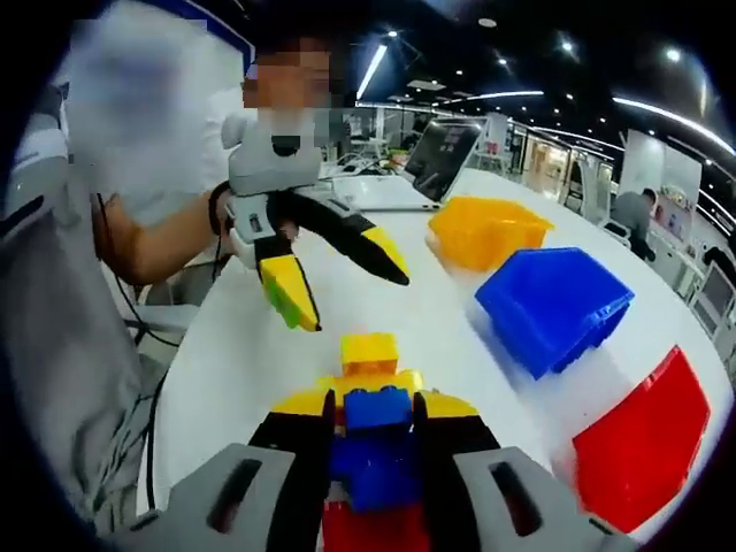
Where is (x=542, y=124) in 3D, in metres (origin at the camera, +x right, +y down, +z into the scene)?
(4.065, -3.670, 3.889)

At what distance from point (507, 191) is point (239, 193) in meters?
1.007

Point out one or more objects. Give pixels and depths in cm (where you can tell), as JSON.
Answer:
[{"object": "red block", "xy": [374, 528]}, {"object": "white tabletop", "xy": [380, 311], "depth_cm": 25.3}, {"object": "blue block", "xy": [374, 454], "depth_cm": 8.1}, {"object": "yellow block", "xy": [369, 359], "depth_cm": 12.5}, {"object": "laptop", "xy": [443, 155], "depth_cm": 55.6}]

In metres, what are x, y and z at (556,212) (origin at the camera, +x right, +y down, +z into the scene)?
(0.684, -0.244, 0.695)

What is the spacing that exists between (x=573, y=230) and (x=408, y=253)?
1.950 feet

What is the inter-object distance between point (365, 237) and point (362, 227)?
0.040ft

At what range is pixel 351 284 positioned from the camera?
11.36 inches

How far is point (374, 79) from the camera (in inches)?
157.97

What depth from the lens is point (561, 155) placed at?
11.839 feet

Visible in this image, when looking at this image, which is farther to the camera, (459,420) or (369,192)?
(369,192)

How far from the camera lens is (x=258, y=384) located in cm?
16.9

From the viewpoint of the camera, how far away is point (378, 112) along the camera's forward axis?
4.669m

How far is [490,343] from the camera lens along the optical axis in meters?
0.214

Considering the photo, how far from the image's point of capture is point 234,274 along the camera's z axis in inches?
11.82

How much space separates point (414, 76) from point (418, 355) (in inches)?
222.66

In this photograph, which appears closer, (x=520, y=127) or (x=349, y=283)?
(x=349, y=283)

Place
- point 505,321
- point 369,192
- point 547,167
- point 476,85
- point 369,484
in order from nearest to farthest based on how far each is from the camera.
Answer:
point 369,484, point 505,321, point 369,192, point 476,85, point 547,167

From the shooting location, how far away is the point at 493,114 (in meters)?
4.220
